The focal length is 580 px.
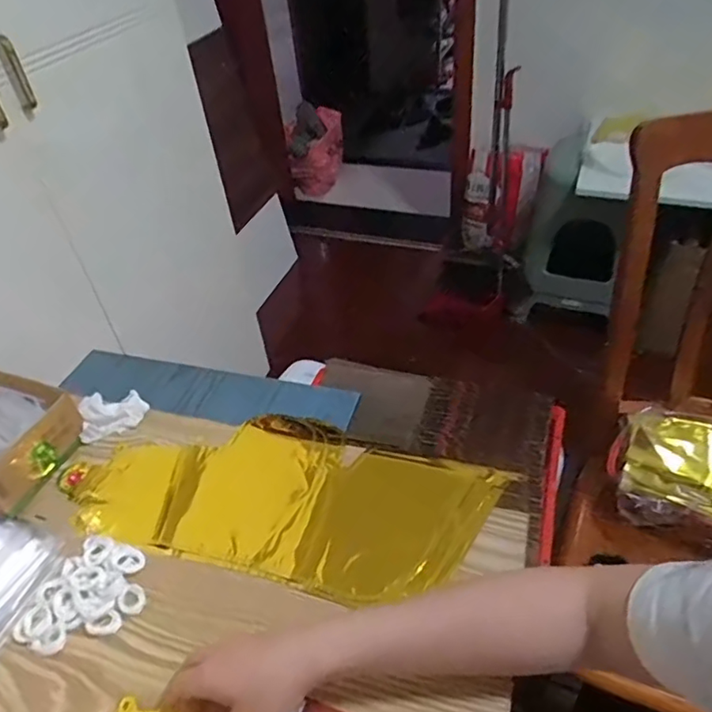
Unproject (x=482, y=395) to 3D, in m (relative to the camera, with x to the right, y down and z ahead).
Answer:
(0.226, 0.071, 1.029)

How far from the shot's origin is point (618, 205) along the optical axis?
5.778ft

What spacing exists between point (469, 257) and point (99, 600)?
1825 mm

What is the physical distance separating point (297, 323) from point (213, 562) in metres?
1.31

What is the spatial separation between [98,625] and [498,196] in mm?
1765

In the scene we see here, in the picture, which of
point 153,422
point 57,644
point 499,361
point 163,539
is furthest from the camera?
point 499,361

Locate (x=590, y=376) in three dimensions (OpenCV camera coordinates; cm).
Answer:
(61.6, 5.5, 151.9)

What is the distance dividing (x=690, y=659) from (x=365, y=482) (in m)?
0.32

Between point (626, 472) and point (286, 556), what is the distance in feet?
2.02

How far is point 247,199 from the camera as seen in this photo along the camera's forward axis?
75.11 inches

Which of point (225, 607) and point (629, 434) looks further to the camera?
point (629, 434)

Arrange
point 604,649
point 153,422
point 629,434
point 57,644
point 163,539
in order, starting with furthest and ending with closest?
point 629,434 > point 153,422 > point 163,539 > point 57,644 > point 604,649

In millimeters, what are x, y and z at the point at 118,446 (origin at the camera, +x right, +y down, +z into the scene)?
(-271, 103, 659)

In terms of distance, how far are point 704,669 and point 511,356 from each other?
1.44 meters

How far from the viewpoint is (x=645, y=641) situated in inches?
13.75

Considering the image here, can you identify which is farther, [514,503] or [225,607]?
[514,503]

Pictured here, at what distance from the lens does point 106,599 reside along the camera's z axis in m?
0.52

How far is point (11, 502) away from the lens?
58.5cm

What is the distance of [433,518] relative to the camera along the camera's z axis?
570 mm

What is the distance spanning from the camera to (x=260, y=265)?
1.72m

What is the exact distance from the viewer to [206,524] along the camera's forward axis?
57.0 centimetres

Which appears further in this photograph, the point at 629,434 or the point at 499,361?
the point at 499,361

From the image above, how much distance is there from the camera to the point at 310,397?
0.73m
